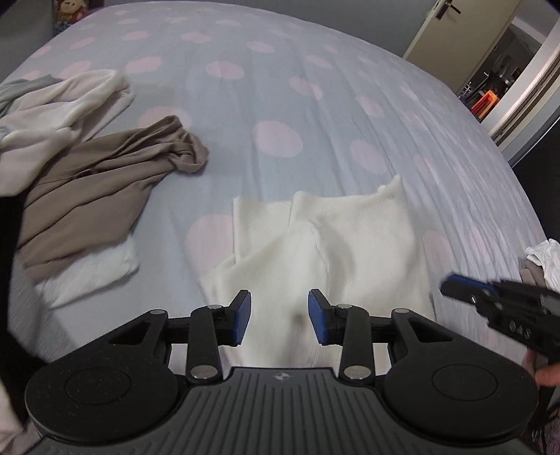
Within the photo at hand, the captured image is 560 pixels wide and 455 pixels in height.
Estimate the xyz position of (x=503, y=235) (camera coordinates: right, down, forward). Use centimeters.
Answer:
(51.5, 0.5, 43.4)

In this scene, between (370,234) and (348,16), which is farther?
(348,16)

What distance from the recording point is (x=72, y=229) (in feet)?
0.555

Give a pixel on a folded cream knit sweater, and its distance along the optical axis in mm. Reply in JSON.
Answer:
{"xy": [322, 252], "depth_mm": 215}

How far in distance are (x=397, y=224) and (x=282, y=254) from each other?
0.121 meters

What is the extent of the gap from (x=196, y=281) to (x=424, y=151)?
1.592 feet

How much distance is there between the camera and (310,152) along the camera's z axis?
334 millimetres

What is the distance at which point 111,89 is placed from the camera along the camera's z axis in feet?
0.803

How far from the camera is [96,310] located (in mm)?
170

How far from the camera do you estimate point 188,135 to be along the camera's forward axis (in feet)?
0.864

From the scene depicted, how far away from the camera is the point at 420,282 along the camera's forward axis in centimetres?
22.7

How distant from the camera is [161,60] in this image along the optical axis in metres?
0.357

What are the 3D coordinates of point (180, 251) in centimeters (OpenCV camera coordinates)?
(-8.9, 1.6, 22.0)

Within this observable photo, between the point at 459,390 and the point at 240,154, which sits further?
the point at 240,154

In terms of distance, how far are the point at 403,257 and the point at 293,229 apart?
109mm

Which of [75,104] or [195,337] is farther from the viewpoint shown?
[75,104]

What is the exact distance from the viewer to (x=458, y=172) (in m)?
0.475

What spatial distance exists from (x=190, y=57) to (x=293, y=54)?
24.9 cm
